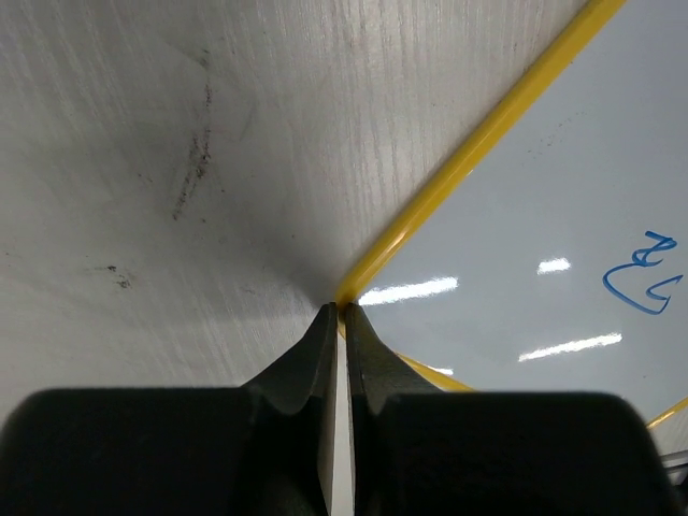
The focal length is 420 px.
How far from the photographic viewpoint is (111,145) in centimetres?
11.0

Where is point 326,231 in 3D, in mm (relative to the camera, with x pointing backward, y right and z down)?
(-134, -6, -11)

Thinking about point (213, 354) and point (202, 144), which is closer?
point (202, 144)

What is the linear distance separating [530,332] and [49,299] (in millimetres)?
176

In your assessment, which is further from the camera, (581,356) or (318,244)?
(581,356)

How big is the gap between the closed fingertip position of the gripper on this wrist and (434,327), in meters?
0.040

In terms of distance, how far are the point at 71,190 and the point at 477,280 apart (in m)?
0.132

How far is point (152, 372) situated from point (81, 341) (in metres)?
0.027

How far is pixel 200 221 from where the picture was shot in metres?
0.126

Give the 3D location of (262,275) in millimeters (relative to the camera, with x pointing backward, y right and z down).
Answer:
(-140, -28, 4)

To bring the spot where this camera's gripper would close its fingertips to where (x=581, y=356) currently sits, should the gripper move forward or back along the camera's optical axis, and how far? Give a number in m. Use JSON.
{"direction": "forward", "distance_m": 0.039}

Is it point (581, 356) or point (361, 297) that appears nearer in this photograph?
point (361, 297)

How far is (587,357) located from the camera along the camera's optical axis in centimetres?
19.0

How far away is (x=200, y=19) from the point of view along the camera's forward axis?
97mm

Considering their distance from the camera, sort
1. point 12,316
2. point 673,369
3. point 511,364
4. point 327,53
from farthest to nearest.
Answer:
point 673,369
point 511,364
point 12,316
point 327,53

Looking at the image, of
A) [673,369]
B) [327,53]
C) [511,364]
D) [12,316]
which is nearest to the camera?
[327,53]

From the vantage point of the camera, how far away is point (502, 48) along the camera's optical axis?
111mm

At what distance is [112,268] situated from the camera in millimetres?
130

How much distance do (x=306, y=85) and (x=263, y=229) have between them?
0.044m

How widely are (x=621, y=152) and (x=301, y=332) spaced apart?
0.412 ft

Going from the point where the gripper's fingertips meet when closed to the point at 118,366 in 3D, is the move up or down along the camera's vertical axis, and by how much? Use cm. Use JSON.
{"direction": "down", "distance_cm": 2.0}

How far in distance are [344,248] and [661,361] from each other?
0.174 metres

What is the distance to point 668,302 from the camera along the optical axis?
0.178 metres

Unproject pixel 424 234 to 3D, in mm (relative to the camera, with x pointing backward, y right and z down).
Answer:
(-140, 26, -10)

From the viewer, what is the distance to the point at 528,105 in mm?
121

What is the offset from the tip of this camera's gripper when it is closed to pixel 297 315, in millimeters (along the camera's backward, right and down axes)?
(-2, -16, 1)

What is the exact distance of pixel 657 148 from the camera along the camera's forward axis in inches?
5.48
